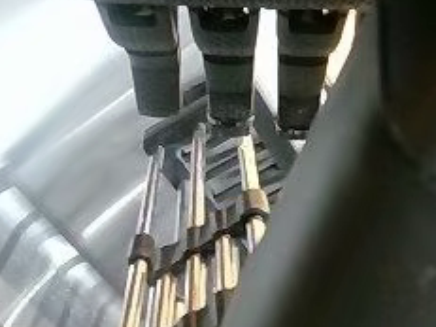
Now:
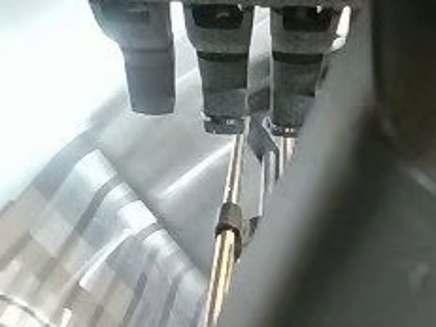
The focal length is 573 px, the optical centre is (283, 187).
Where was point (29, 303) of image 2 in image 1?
out of view
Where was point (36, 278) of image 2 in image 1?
out of view
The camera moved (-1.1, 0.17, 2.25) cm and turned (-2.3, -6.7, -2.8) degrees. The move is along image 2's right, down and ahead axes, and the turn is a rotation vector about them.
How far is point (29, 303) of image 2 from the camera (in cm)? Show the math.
Same point in image 1: out of view, so can't triangulate
Depth ≈ 33.2 cm
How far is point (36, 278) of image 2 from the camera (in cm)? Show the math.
Same point in image 1: out of view, so can't triangulate
Depth ≈ 34.4 cm
